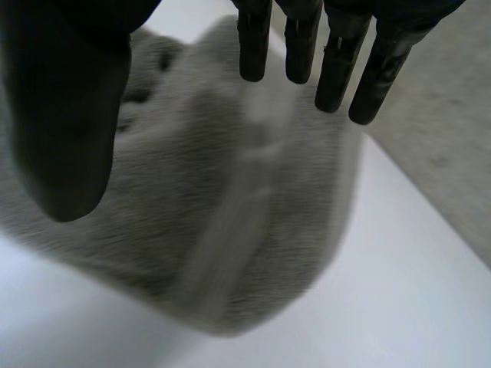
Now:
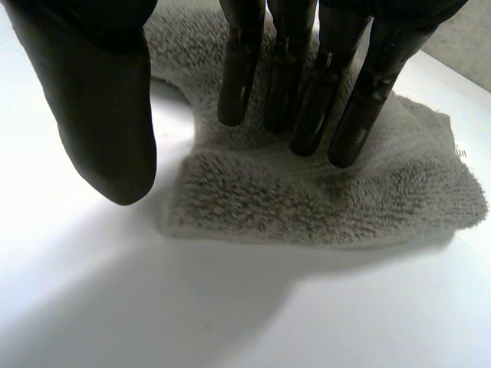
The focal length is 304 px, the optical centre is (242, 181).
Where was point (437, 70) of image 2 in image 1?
[419, 206]
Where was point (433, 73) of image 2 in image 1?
[414, 209]
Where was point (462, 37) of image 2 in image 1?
[447, 183]
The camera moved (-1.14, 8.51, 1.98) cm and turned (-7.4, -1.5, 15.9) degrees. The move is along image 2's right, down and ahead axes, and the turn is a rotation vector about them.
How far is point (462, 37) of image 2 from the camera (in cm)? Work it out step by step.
Same point in image 1: (447, 183)
Lens distortion: small
Without the rotation = (447, 183) rotated by (7.4, 1.5, -15.9) degrees = (450, 84)
Disparity in y = 84 - 37 = 47 px
Pixels from centre = 84 - 181 = -97 px
Depth = (focal length · move down - pixels from centre · move ahead) / disparity = (304 · 8.51 - (-97) · 1.98) / 47 = (2587.04 - (-192.06)) / 47 = 2779.1 / 47 = 59.1 cm
